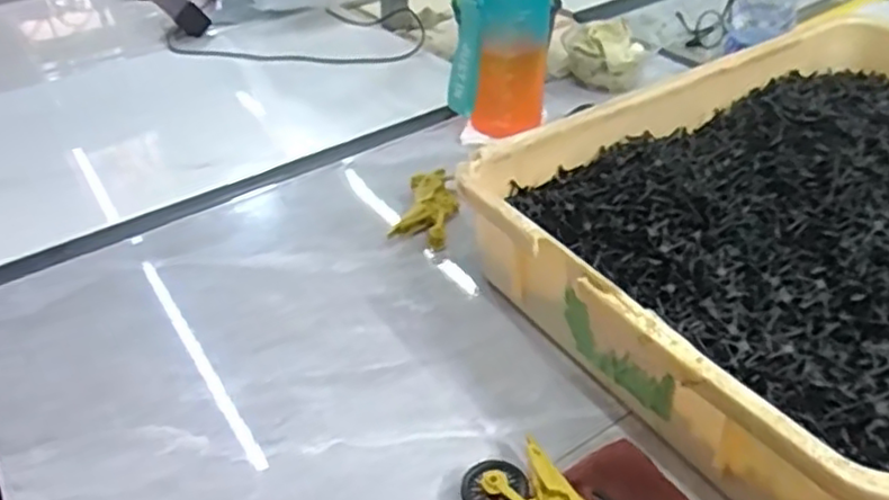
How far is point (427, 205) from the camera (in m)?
0.652
